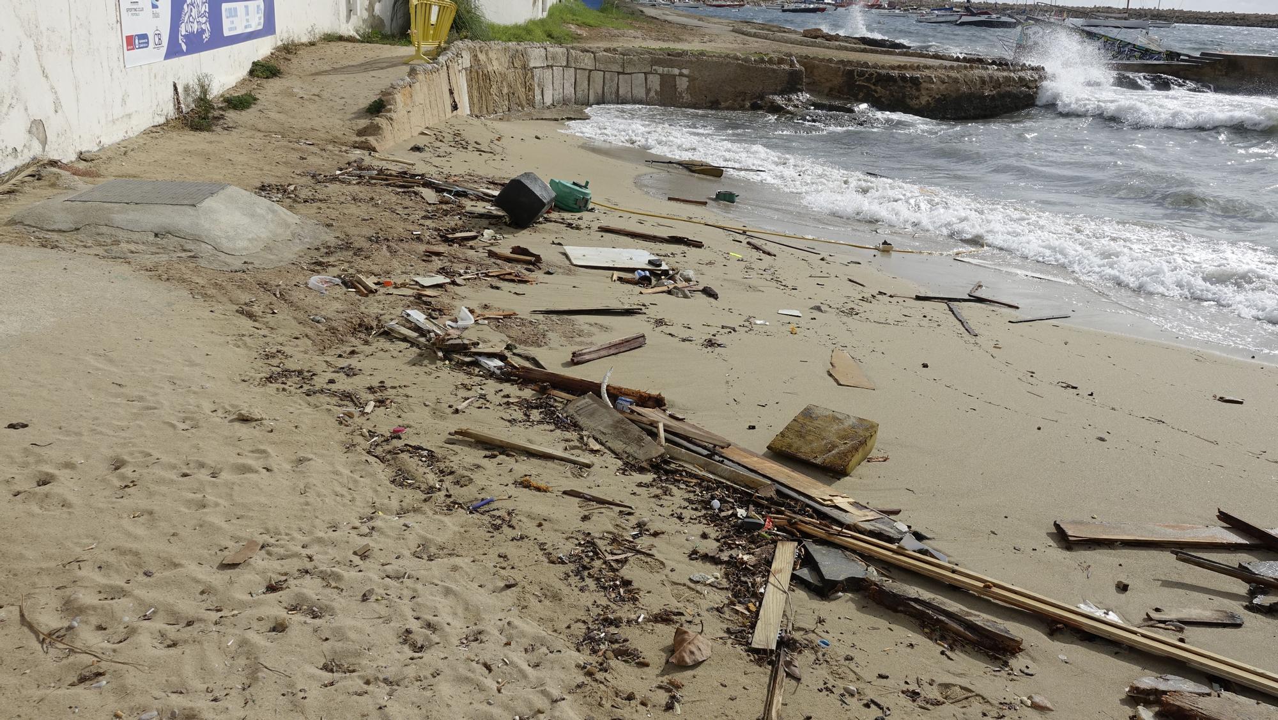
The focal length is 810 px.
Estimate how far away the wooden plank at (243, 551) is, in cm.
394.9
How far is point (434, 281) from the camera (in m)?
7.820
